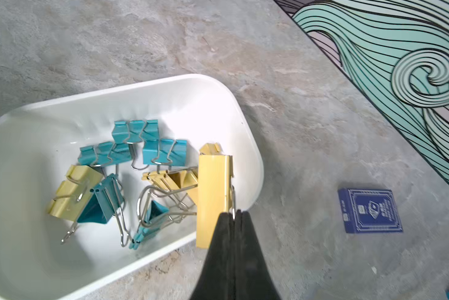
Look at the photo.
wondering how long the teal clip near (166, 152) is
Report lengths in inches. Roughly is fine.
2 in

In this image, which is closer: the teal clip near (166, 152) or the yellow binder clip near (215, 165)?
the yellow binder clip

Can you tell whether the small yellow clip near (68, 203) is broader than 0.7 in?
yes

what's the real distance the yellow binder clip near (215, 165) to the small yellow clip near (68, 203)
Report lengths in inches. Roughly is fine.
7 in

